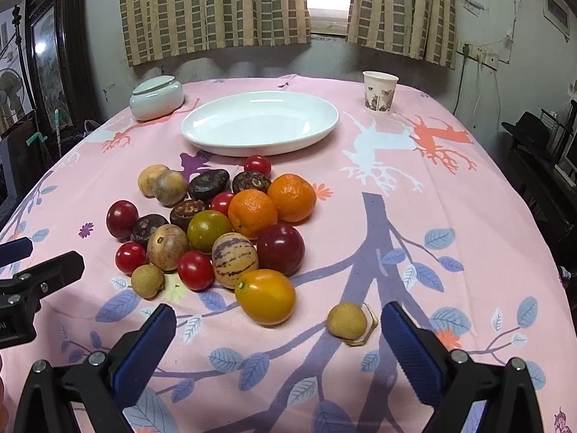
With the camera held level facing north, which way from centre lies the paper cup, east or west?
east
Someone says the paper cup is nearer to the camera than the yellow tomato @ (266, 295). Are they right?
no
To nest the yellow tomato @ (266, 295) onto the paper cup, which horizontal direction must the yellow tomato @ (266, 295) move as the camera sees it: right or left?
right
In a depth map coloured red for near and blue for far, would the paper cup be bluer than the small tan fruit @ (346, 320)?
yes
